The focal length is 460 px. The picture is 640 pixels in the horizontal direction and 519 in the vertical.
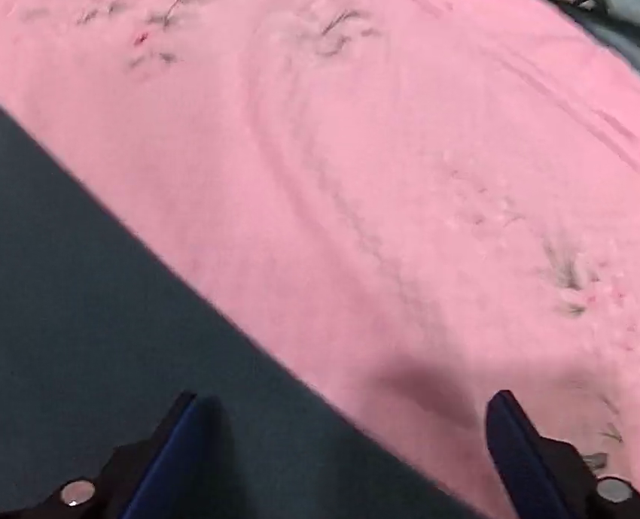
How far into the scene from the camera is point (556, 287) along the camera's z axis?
15.7 centimetres

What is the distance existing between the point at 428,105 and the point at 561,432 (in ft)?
0.495

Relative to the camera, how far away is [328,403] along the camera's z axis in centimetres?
12.4

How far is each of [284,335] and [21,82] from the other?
189 mm

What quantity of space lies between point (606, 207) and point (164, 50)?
0.747ft

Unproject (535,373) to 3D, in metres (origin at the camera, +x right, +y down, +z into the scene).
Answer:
(0.070, 0.037, 0.137)

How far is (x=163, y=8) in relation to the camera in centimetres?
23.4

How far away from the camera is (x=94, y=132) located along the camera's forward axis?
17.2 cm

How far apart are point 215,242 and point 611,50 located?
292 millimetres

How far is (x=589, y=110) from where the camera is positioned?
0.729 ft

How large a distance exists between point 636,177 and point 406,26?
0.501 ft

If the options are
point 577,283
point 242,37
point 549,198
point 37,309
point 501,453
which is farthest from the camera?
point 242,37

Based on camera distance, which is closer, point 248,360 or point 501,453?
point 501,453

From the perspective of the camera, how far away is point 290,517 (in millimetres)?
105

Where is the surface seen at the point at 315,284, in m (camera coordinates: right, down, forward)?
(-0.001, 0.008, 0.145)

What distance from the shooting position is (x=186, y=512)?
0.103 m

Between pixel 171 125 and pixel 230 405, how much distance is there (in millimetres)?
117

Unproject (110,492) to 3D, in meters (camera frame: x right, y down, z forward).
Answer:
(-0.039, 0.042, 0.070)

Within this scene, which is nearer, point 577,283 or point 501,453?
point 501,453

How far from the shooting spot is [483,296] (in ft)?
0.493

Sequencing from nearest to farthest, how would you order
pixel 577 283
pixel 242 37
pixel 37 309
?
pixel 37 309, pixel 577 283, pixel 242 37

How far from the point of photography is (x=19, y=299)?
12.2cm

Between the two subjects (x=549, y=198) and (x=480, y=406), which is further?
(x=549, y=198)
